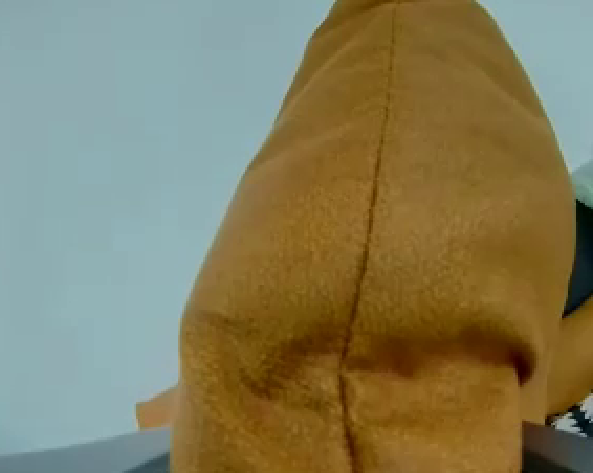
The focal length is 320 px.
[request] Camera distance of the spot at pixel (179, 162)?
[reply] About 0.643 m
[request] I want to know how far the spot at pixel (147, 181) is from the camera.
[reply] About 0.653 m
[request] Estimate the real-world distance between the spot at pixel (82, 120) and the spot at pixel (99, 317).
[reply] About 0.450 m
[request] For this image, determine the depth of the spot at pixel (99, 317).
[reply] About 0.716 m
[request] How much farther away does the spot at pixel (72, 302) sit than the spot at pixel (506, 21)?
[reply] About 0.172 m
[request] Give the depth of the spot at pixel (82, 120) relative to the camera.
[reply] About 0.636 m
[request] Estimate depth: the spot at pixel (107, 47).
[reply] About 0.606 m
